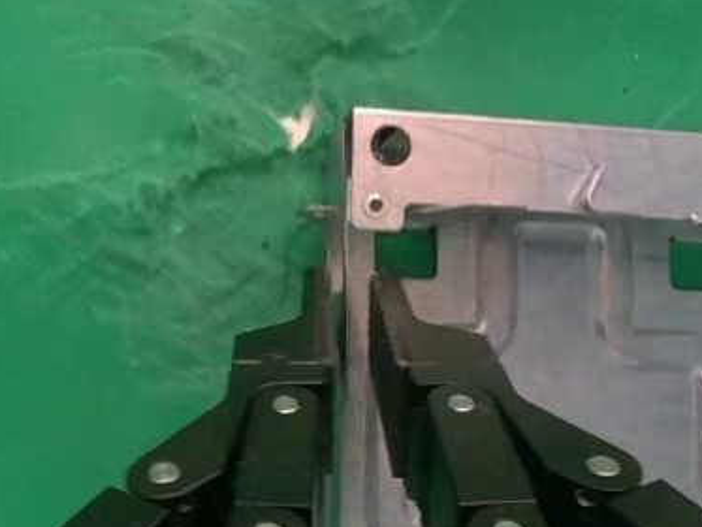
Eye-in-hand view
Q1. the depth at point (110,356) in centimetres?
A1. 17.6 centimeters

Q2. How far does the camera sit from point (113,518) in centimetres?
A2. 9.1 centimeters

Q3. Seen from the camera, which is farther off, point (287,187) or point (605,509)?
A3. point (287,187)

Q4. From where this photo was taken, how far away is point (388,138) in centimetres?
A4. 15.8 centimeters

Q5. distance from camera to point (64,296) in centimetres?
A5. 17.5 centimeters

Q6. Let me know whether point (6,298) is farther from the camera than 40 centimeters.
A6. no

